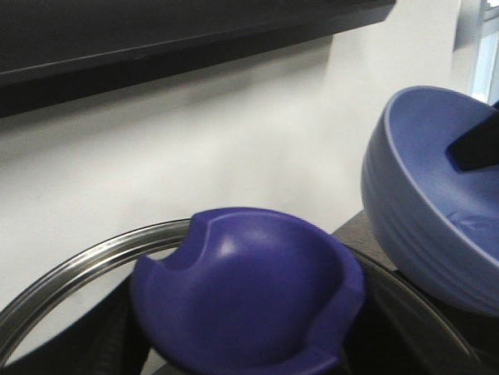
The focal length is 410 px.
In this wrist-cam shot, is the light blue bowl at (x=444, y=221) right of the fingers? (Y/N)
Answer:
Y
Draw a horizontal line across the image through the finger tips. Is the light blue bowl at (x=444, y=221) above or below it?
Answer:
above
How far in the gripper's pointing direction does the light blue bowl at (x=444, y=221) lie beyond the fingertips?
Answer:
0.073 meters
